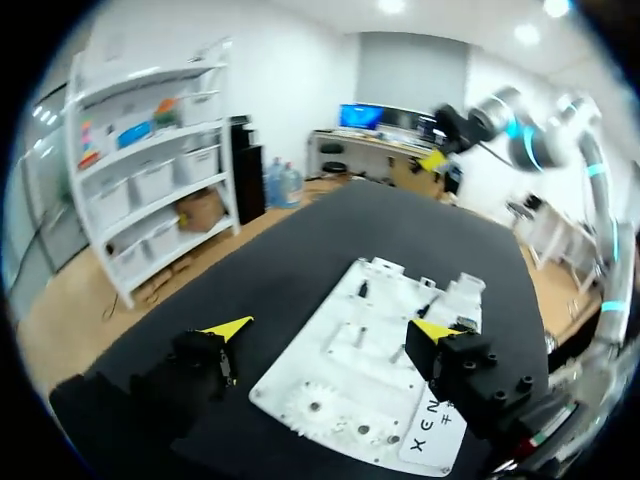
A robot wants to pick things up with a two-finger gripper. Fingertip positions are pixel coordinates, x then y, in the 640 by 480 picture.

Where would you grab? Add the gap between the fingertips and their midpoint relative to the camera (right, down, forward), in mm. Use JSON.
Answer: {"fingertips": [[360, 271], [405, 274]], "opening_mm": 84, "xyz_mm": [96, 51, 363]}

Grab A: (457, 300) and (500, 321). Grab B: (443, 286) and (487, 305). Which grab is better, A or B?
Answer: B

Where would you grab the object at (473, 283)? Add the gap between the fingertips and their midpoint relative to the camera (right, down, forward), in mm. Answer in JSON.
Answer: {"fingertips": [[448, 282], [482, 302]], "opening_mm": 72, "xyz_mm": [226, 80, 292]}

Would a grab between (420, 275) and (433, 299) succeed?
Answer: Yes

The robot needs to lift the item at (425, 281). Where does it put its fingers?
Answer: [[412, 283], [436, 294]]

